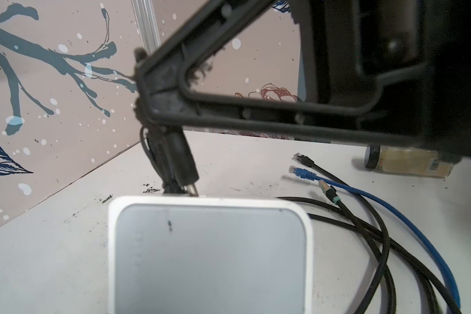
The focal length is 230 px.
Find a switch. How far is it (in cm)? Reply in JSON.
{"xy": [208, 289], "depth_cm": 7.6}
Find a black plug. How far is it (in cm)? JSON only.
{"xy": [179, 161], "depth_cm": 7.7}
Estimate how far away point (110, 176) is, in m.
0.522
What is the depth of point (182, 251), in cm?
7.6
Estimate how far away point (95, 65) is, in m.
0.573
